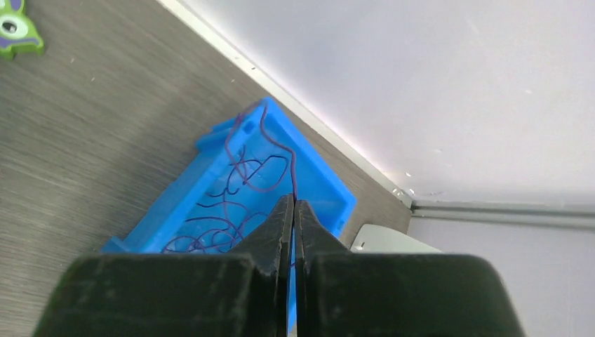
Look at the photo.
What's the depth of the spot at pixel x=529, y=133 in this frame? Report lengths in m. 0.35
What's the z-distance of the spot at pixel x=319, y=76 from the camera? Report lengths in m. 0.39
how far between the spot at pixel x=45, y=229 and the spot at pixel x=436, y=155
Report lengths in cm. 47
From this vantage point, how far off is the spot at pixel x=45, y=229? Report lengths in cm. 25
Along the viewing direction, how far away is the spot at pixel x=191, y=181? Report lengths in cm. 24
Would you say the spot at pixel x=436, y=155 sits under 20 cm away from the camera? no
